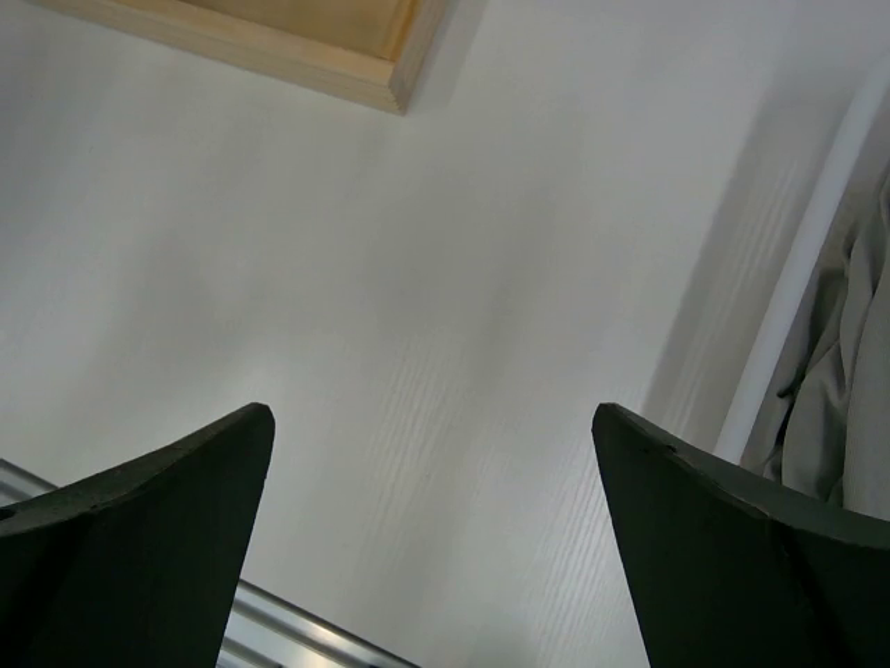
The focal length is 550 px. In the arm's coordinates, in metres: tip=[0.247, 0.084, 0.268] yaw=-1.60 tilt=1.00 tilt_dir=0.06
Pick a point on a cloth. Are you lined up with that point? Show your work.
Cloth: pixel (821, 437)
Spot straight below the gripper: (484, 406)
Offset right in the picture ≈ 0.186 m
Offset up in the picture ≈ -0.015 m
Picture right, in the arm's axes = (cos(yaw), sin(yaw)) = (cos(-1.60), sin(-1.60)) = (-0.029, -1.000)
Picture up, in the arm's axes = (-sin(yaw), cos(yaw)) = (1.000, -0.029)
Move = offset right × picture right + offset up × picture up = 0.186 × (-0.029, -1.000) + (-0.015) × (1.000, -0.029) = (-0.020, -0.186) m
Goal = tip + move = (0.247, 0.084) + (-0.020, -0.186) = (0.227, -0.102) m
Length of the move = √((-0.020)² + (-0.186)²) = 0.187 m
Lined up (within 0.02 m)? 0.187 ≥ 0.02, so no
